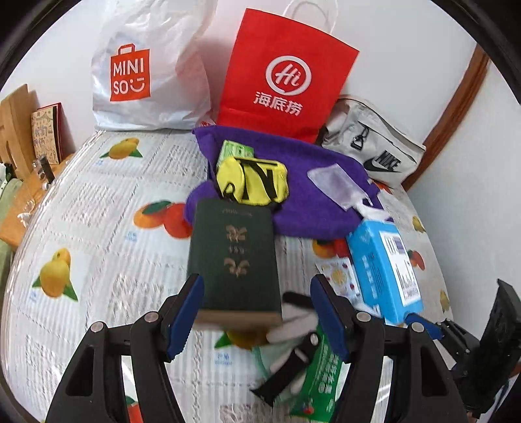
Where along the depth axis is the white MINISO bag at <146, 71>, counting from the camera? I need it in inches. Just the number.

8.0

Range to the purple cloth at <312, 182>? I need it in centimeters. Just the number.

36.4

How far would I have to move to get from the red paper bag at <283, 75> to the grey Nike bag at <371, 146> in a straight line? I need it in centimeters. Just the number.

26.9

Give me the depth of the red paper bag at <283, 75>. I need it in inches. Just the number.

11.6

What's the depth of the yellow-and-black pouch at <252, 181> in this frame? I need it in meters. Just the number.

0.275

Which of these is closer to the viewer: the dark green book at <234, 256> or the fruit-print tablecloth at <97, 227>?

dark green book

